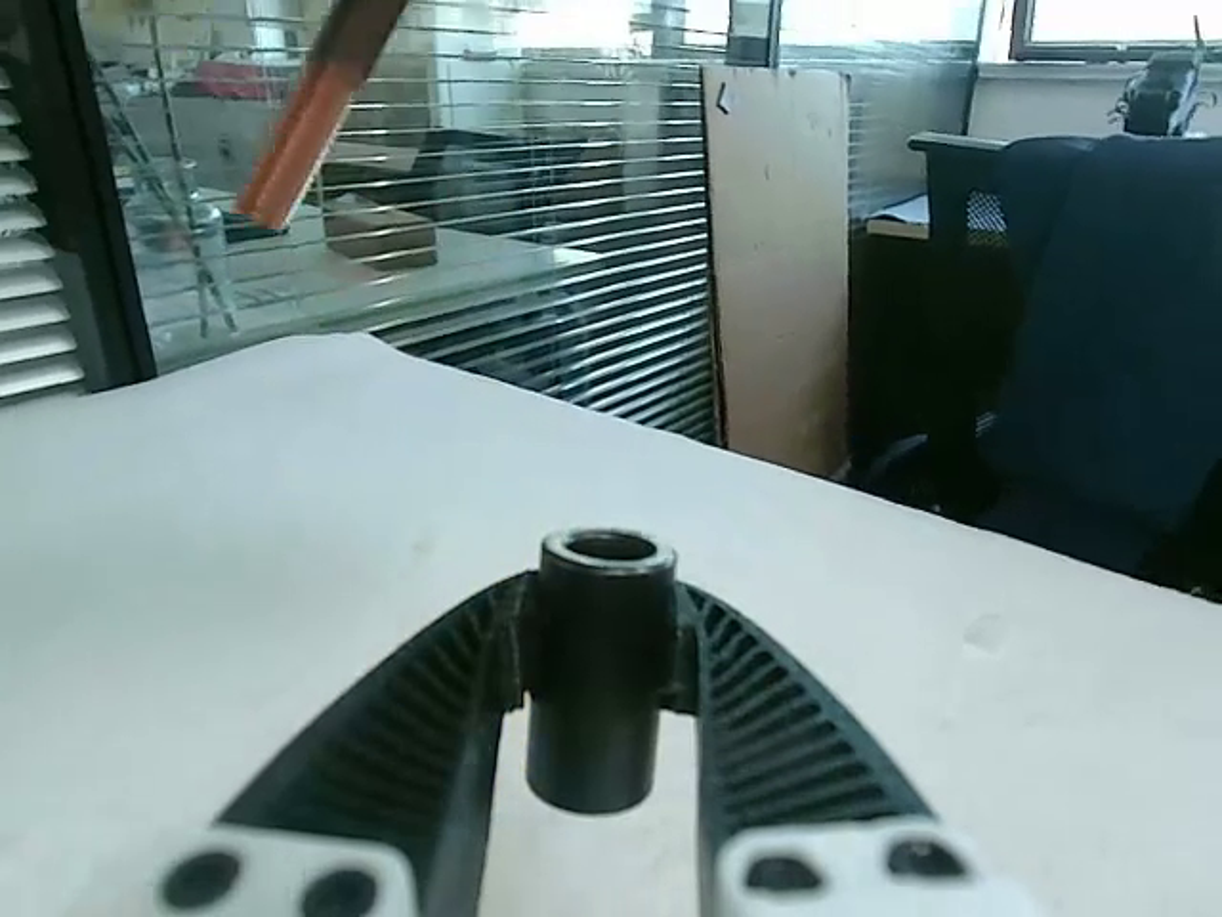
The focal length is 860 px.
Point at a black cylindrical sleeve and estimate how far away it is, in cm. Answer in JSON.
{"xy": [600, 667], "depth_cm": 12.4}
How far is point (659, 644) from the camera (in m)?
0.126
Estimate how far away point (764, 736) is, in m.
0.096
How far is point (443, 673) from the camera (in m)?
0.108
